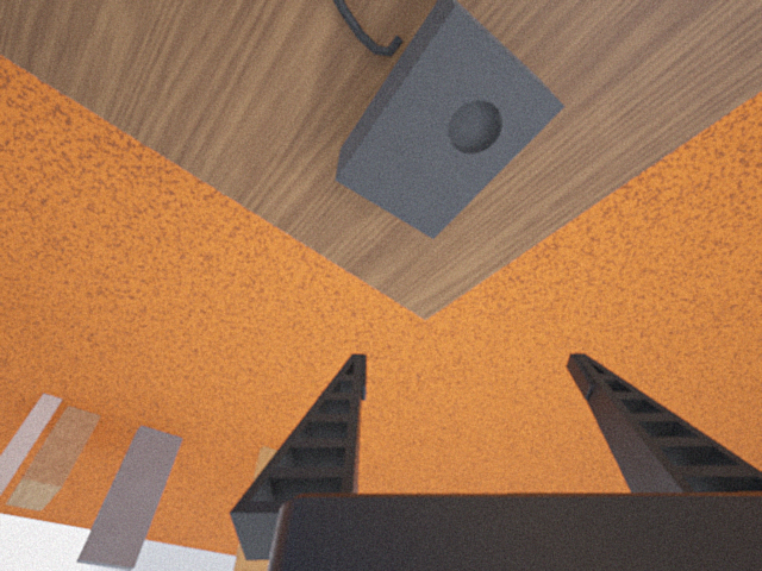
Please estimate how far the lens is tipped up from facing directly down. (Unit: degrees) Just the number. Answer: 44
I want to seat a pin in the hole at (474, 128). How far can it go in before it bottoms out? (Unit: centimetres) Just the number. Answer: 1
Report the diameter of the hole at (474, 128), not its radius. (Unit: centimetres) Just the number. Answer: 4
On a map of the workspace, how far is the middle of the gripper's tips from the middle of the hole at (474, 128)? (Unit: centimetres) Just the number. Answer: 3
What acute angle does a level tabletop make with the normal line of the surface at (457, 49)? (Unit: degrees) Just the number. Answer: 90
